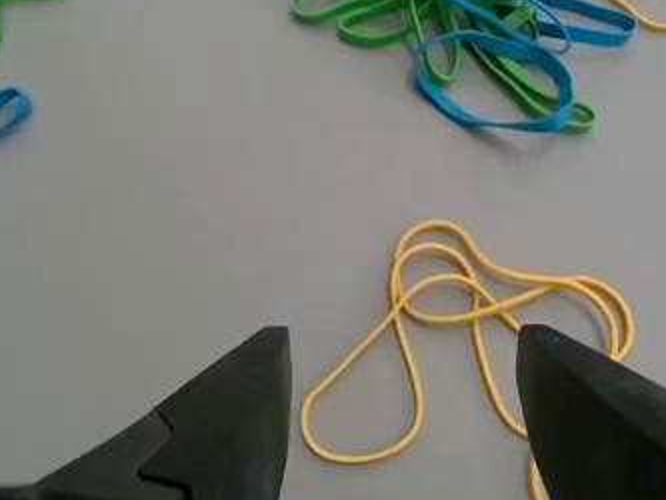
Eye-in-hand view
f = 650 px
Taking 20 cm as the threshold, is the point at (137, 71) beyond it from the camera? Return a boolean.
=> true
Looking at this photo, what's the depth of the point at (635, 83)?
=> Around 26.1 cm.
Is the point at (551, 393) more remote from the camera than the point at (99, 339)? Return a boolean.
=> false
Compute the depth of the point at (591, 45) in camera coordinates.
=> Estimated at 26.9 cm.
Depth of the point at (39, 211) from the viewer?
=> Depth: 24.3 cm.
